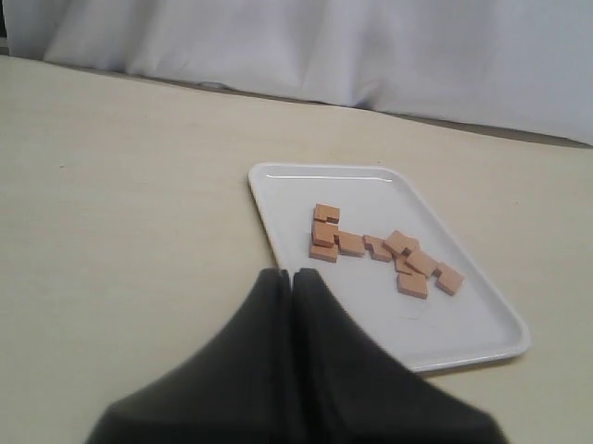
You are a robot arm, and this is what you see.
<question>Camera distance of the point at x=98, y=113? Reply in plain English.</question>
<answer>Measured from the camera, the point at x=98, y=113 is 536 millimeters away.</answer>
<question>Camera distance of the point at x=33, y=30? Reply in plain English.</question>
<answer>Measured from the camera, the point at x=33, y=30 is 600 millimeters away.</answer>
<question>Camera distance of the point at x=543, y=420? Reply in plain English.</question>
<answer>Measured from the camera, the point at x=543, y=420 is 317 millimeters away.</answer>
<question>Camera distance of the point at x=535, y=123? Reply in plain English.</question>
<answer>Measured from the camera, the point at x=535, y=123 is 746 millimeters away.</answer>
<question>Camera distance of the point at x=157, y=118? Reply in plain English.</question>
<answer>Measured from the camera, the point at x=157, y=118 is 554 millimeters away.</answer>
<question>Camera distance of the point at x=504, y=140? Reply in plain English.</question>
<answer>Measured from the camera, the point at x=504, y=140 is 732 millimeters away.</answer>
